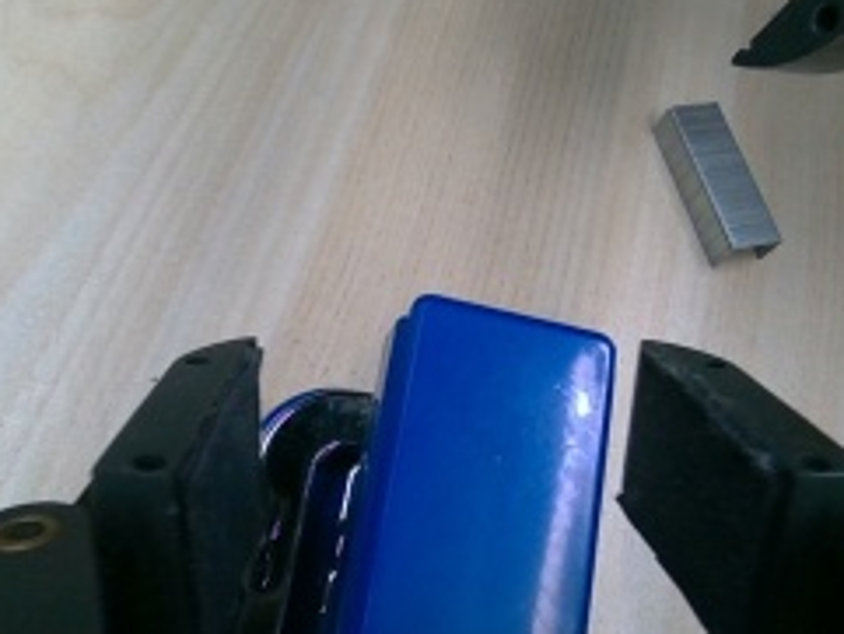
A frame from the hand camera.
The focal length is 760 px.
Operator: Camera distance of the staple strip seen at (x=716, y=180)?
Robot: 6.2 in
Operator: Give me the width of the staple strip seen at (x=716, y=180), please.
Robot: 0.6 in
